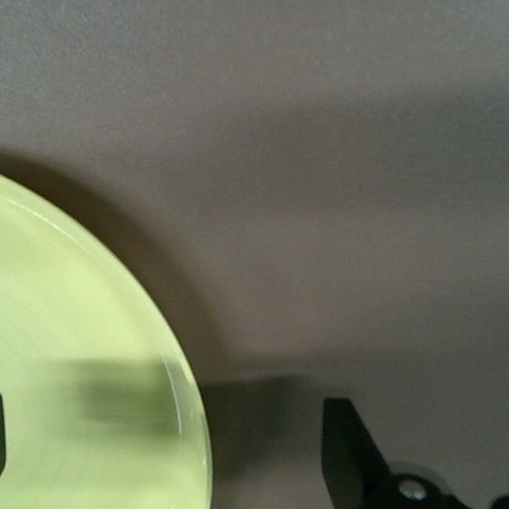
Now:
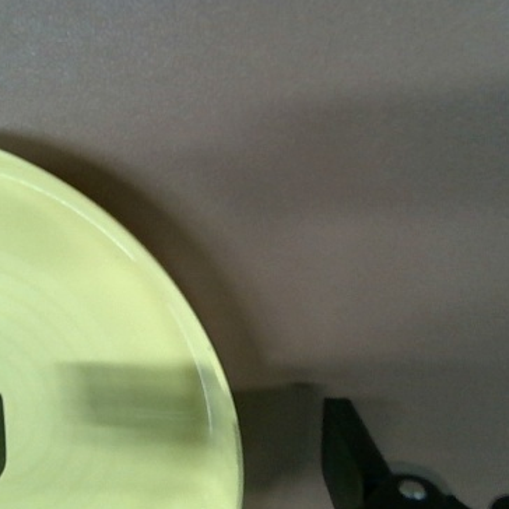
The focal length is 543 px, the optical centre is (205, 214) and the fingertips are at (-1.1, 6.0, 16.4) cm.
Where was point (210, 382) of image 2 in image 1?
[177, 377]
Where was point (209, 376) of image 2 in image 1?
[176, 372]
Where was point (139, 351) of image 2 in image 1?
[108, 352]
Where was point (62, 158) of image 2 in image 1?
[34, 171]
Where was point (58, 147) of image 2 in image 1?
[31, 160]
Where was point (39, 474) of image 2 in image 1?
[16, 475]
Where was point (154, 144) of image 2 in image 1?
[126, 158]
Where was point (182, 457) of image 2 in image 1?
[153, 451]
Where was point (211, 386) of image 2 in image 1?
[179, 381]
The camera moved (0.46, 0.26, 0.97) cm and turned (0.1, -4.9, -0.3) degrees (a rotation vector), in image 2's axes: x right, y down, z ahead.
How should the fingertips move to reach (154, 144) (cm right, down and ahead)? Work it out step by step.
Match in image 1: (126, 158)
Lens distortion: small
Without the rotation = (126, 158) rotated by (-0.1, 4.9, 0.3) degrees = (173, 159)
Parallax in x = 173 − 154 = 19 px
Pixels from centre = 173 − 205 = -32 px
Depth = (focal length × move right − pixels from centre × move ahead) / parallax = (543 × 0.46 − (-32) × 0.97) / 19 = (249.78 − (-31.04)) / 19 = 280.82 / 19 = 14.8 cm
Right of the camera = (x − centre x) × depth / focal length = (154 − 205) × 14.8 / 543 = -1.4 cm
Down from the camera = (y − centre y) × depth / focal length = (144 − 214) × 14.8 / 543 = -1.9 cm
Offset = (right, down, depth) − fingertips = (-1.4, -1.9, 14.8) − (-1.1, 6.0, 16.4) = (-0.3, -7.9, -1.6) cm
Between the fingers? no
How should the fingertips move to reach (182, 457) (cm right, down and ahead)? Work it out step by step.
Match in image 1: (153, 451)
Lens distortion: small
Without the rotation = (153, 451) rotated by (-0.1, 4.9, 0.3) degrees = (198, 451)
Parallax in x = 198 − 182 = 16 px
Pixels from centre = 198 − 205 = -7 px
Depth = (focal length × move right − pixels from centre × move ahead) / parallax = (543 × 0.46 − (-7) × 0.97) / 16 = (249.78 − (-6.79)) / 16 = 256.57 / 16 = 16.0 cm
Right of the camera = (x − centre x) × depth / focal length = (182 − 205) × 16.0 / 543 = -0.7 cm
Down from the camera = (y − centre y) × depth / focal length = (457 − 214) × 16.0 / 543 = 7.2 cm
Offset = (right, down, depth) − fingertips = (-0.7, 7.2, 16.0) − (-1.1, 6.0, 16.4) = (0.4, 1.2, -0.4) cm
Between the fingers? maybe
